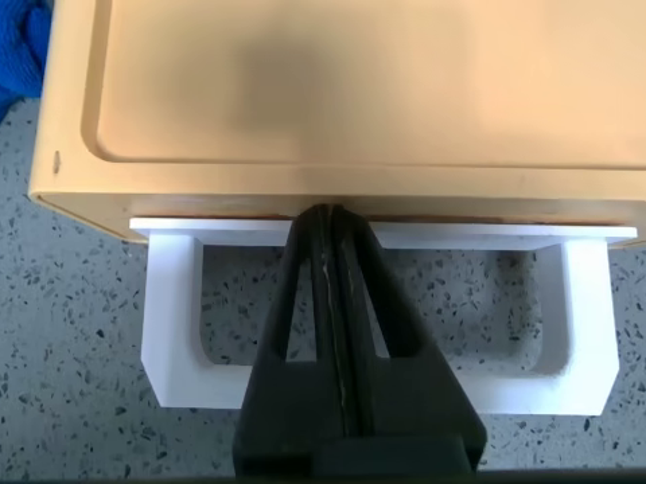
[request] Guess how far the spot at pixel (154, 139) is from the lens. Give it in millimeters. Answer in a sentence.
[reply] Seen from the camera, the spot at pixel (154, 139) lies at a depth of 108 millimeters.
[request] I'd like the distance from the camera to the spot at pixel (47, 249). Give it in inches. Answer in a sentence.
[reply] Seen from the camera, the spot at pixel (47, 249) lies at a depth of 6.8 inches.
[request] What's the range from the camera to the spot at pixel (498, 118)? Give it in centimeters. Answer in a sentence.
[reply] Relative to the camera, the spot at pixel (498, 118) sits at a depth of 11.6 centimeters.
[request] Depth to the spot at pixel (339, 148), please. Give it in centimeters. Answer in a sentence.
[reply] The camera sees the spot at pixel (339, 148) at a depth of 11.1 centimeters.
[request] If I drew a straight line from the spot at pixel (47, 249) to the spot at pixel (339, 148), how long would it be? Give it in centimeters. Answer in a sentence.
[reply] In the real scene, the spot at pixel (47, 249) and the spot at pixel (339, 148) are separated by 13.7 centimeters, point to point.
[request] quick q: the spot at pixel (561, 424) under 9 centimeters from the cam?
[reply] No
